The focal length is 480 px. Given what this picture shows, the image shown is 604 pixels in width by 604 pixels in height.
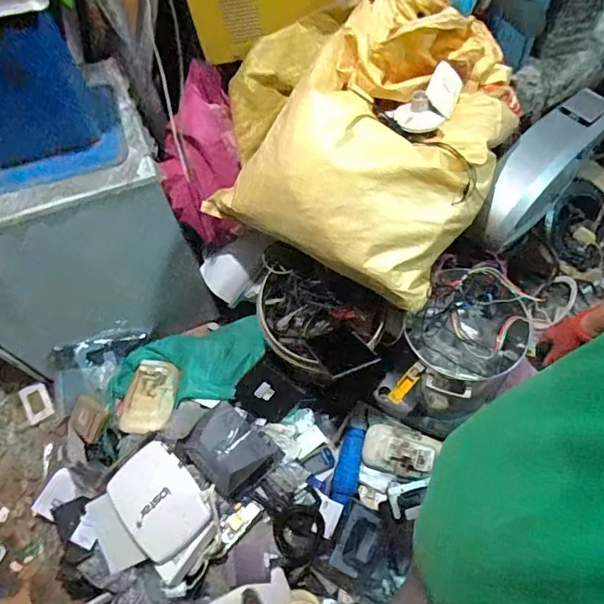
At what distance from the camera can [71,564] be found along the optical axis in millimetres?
1162

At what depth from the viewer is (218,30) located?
1206mm

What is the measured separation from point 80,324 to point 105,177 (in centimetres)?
47.8

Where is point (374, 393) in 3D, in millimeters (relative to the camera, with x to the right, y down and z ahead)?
(206, 260, 1315)

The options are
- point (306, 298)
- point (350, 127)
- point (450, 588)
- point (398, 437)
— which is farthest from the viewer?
point (398, 437)

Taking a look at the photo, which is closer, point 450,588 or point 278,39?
point 450,588

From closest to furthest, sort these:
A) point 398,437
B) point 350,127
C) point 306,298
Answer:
point 350,127 < point 306,298 < point 398,437

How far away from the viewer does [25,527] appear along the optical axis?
130.0 centimetres

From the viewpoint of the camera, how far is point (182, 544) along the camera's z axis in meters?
1.076

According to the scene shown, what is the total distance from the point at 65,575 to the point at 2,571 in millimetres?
224

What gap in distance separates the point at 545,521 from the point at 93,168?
3.430ft

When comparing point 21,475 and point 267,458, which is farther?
point 21,475

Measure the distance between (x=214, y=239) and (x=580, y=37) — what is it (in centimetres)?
108.5

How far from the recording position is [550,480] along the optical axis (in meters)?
0.265

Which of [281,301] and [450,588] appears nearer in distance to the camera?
[450,588]

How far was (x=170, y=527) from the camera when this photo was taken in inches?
42.70

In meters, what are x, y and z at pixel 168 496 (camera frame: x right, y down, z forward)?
(-0.294, 0.442, 1.090)

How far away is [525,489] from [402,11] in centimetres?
97.5

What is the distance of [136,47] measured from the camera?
1099 millimetres

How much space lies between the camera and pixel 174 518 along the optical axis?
3.559 ft

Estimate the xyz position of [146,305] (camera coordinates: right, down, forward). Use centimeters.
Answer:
(-42.9, 1.9, 141.5)

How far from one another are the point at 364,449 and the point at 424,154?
752 mm

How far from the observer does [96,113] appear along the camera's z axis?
103.3 centimetres
